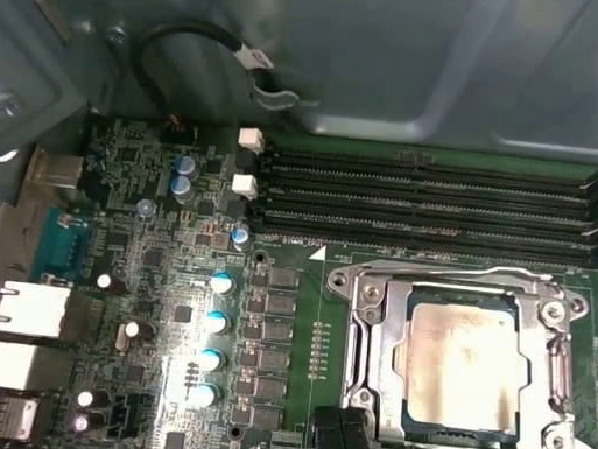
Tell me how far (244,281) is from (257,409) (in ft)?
0.159

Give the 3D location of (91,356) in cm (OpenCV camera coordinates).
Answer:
(-7.8, 5.0, 17.3)

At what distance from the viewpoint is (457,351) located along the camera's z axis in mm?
165

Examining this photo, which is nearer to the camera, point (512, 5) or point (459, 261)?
point (512, 5)

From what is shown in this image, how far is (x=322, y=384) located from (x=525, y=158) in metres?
0.127

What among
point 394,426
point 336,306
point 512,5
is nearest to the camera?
point 512,5

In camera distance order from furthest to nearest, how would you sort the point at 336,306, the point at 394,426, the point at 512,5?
the point at 336,306 → the point at 394,426 → the point at 512,5

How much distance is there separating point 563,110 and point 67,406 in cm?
21.2

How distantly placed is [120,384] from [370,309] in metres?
0.097

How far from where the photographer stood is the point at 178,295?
180mm

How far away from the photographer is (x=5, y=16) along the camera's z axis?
0.387 feet

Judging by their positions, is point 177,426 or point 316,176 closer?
point 177,426

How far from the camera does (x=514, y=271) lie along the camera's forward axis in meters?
0.178

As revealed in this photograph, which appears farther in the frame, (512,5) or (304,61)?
(304,61)

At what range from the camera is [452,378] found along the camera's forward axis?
162 millimetres

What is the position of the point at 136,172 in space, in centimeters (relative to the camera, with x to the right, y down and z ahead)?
(-6.8, -2.2, 19.8)

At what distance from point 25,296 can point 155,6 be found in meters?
0.102

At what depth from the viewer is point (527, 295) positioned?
173 millimetres

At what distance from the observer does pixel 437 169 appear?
19.5 centimetres

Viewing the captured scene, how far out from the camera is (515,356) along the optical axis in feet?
0.541

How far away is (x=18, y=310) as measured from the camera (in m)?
0.150

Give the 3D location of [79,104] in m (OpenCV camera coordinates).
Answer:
(-0.071, -0.039, 0.153)

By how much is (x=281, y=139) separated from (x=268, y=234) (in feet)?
0.139
